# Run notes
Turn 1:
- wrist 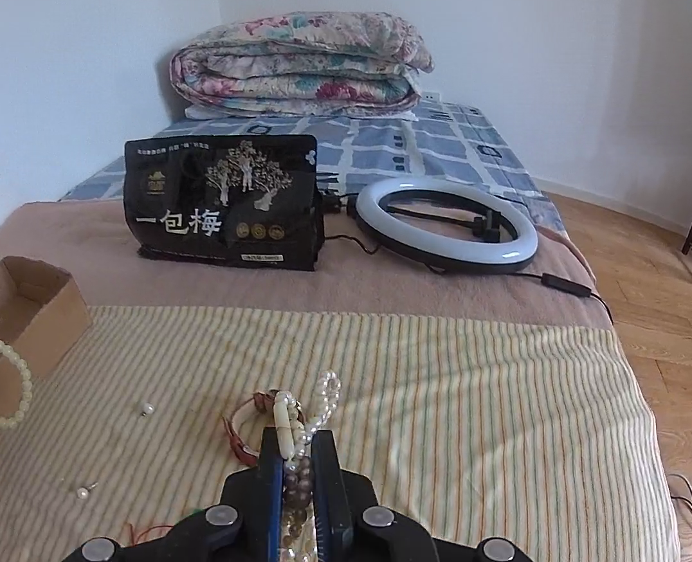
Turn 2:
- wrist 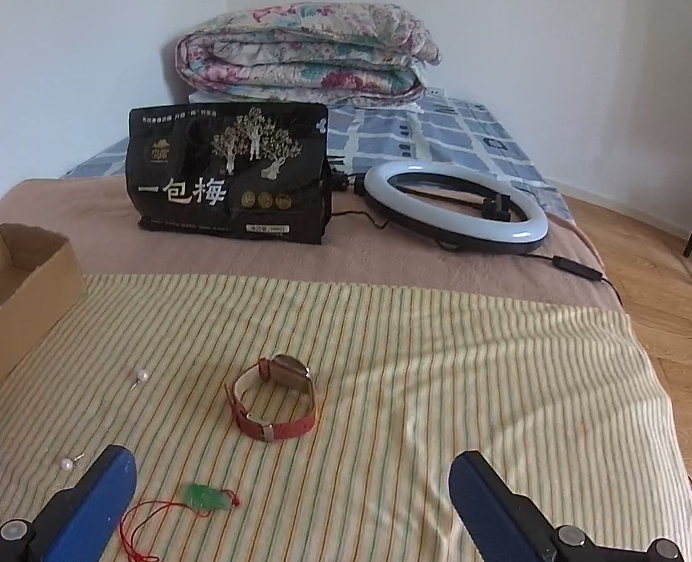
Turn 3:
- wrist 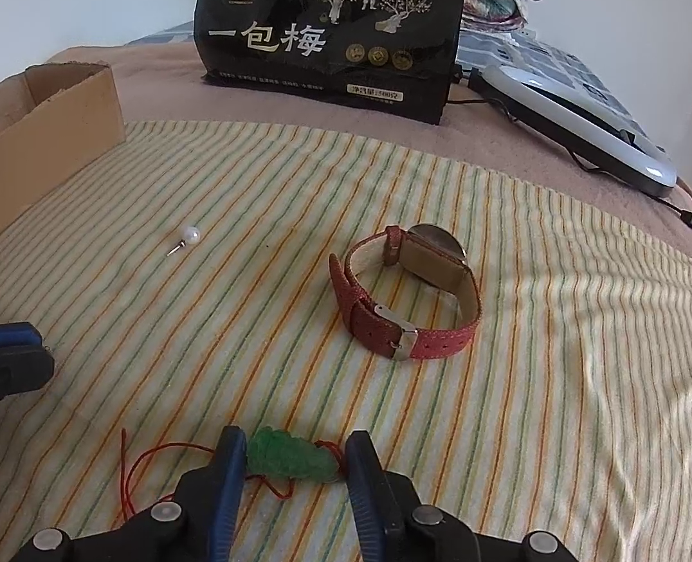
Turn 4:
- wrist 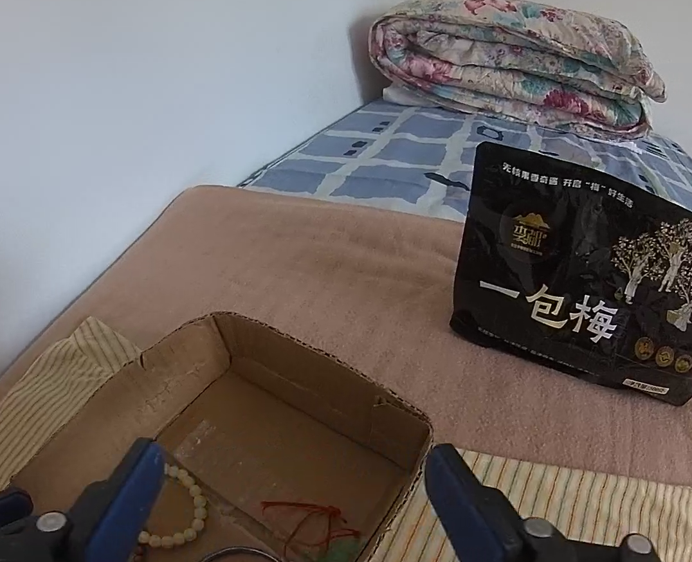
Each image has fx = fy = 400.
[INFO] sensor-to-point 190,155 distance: 51.5 centimeters
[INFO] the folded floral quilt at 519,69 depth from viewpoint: 78.5 centimeters
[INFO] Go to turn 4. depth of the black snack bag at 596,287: 23.9 centimeters
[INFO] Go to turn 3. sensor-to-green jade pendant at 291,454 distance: 11.4 centimeters
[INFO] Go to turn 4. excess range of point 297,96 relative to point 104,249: 30.7 centimeters
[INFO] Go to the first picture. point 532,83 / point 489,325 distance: 140.1 centimeters
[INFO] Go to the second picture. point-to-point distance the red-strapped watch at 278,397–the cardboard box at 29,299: 23.1 centimeters
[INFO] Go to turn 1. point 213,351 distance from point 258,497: 27.6 centimeters
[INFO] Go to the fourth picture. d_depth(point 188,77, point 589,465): 26.1 centimeters
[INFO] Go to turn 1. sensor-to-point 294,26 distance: 91.6 centimeters
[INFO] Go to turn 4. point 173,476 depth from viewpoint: 20.8 centimeters
